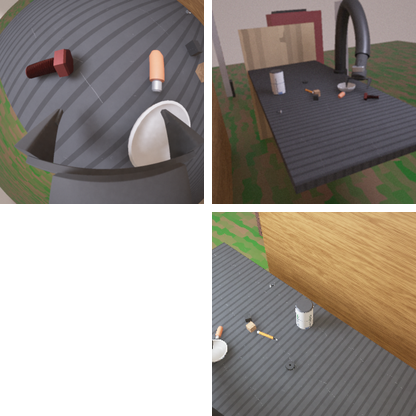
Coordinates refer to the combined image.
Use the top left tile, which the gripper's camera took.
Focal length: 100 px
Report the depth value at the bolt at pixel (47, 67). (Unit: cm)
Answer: It's about 9.5 cm away.
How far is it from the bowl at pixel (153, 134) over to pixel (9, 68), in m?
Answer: Around 0.282 m, point to point.
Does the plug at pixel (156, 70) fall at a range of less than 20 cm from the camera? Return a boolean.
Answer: true
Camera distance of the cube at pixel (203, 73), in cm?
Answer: Roughly 9.6 cm.
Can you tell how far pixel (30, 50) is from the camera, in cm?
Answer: Roughly 11.9 cm from the viewpoint.
